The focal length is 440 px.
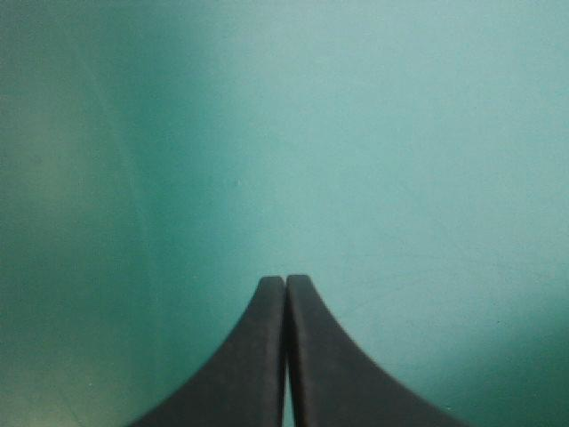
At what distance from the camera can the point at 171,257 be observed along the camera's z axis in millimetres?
316

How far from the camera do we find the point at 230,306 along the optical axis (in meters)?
0.31

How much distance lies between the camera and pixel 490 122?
38.5 cm

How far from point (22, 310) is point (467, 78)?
398 mm

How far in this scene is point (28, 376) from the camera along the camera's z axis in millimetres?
285

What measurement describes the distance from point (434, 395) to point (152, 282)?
0.685 feet

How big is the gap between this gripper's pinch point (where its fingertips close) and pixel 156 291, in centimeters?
21.0

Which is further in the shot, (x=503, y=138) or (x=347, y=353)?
(x=503, y=138)

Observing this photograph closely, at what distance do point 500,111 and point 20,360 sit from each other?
1.367ft

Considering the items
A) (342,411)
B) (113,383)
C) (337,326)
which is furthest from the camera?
(113,383)

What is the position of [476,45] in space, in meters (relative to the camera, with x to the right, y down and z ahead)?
(0.180, -0.135, 0.411)

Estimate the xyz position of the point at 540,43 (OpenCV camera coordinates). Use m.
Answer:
(0.245, -0.140, 0.419)

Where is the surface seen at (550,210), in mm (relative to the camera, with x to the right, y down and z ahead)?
(219, 15, 362)

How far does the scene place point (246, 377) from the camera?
71 millimetres

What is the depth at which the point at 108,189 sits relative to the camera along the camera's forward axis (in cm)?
32.7

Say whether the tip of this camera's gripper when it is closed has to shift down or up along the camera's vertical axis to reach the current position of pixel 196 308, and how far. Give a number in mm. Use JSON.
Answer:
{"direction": "down", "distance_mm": 49}

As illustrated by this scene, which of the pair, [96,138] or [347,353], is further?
[96,138]

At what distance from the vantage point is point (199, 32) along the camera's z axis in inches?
14.92

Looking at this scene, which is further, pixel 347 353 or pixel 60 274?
pixel 60 274

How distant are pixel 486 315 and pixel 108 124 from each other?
1.050 ft

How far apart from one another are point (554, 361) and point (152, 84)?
368mm

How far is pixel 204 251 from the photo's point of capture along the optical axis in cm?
31.9

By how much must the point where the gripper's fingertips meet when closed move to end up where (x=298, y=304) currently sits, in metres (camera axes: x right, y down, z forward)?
(0.002, -0.006, -0.022)

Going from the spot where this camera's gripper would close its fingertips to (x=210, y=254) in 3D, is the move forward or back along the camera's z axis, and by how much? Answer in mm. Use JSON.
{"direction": "forward", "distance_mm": 199}

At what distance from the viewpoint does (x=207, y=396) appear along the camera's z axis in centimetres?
6.6

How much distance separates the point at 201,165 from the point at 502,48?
0.30 metres

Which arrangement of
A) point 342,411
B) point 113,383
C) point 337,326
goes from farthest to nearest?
point 113,383, point 337,326, point 342,411
